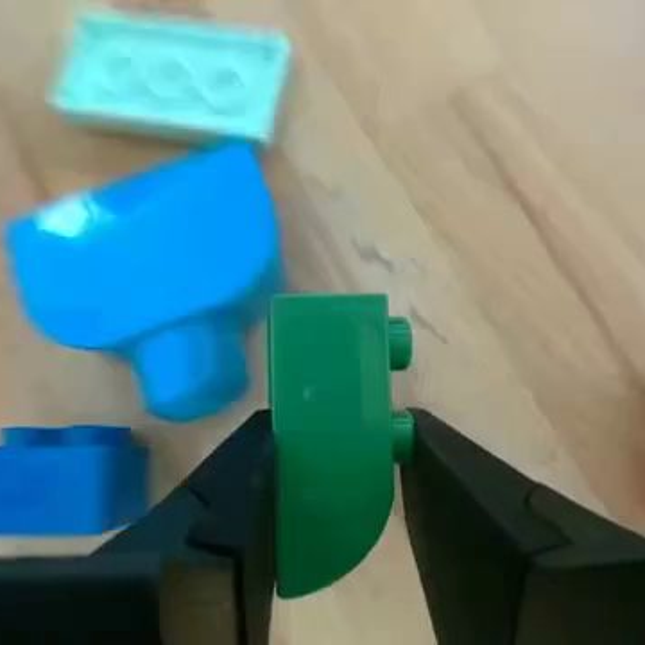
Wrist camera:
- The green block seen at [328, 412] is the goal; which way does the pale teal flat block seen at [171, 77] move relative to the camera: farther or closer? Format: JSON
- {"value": "closer"}
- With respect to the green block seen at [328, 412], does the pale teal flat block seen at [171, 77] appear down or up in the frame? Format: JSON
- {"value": "up"}
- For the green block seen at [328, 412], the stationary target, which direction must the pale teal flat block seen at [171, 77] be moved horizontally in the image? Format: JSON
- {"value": "right"}
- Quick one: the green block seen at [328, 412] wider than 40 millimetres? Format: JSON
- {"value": false}
